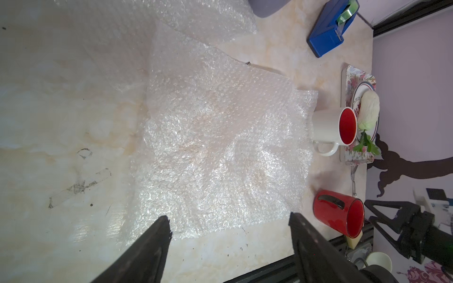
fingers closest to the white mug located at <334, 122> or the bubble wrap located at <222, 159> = The bubble wrap.
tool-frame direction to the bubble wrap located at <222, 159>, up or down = Down.
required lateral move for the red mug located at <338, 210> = Right.
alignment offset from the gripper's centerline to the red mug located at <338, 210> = Right 26.7 cm, down 23.0 cm.
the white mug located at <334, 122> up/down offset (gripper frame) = Down 4.4 cm.
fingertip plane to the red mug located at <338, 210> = 20.1 cm.
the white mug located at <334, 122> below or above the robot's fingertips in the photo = Above.
